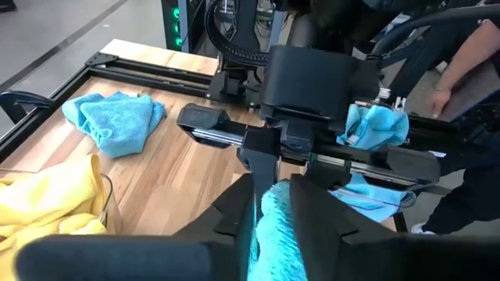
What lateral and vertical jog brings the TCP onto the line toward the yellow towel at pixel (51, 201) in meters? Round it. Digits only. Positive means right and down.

[-0.25, +0.11]

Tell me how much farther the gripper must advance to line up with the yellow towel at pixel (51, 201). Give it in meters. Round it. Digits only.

0.16

